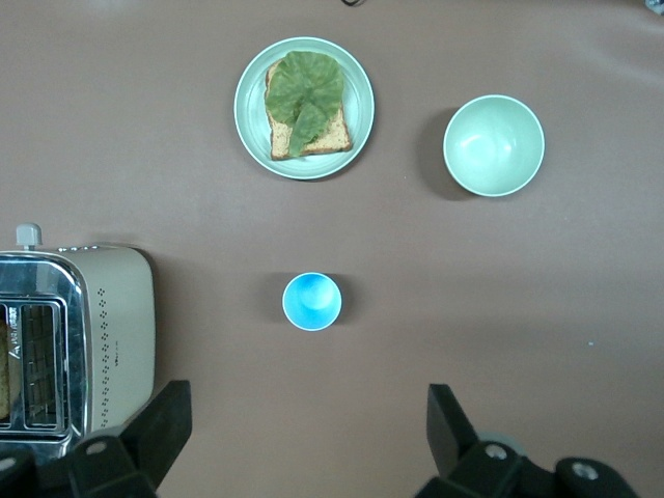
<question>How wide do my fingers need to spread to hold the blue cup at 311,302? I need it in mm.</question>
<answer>83 mm</answer>
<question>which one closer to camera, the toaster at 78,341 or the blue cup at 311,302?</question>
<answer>The toaster</answer>
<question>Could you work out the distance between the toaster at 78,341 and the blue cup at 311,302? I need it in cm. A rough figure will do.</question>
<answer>29 cm</answer>
